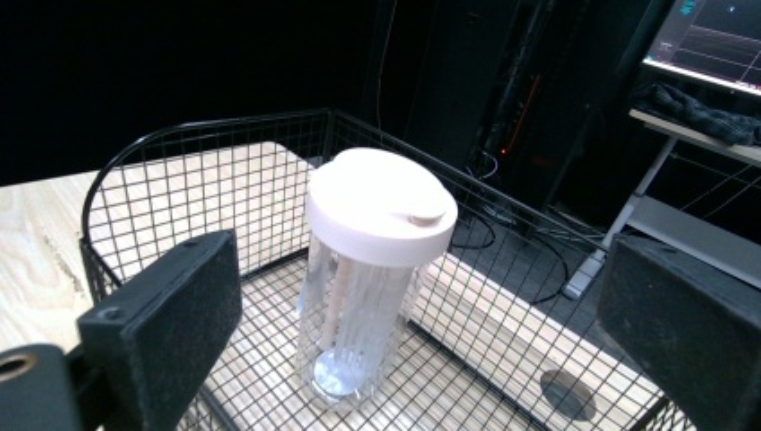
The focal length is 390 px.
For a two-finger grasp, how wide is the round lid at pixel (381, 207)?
7.9 cm
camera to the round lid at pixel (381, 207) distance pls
19.2 cm
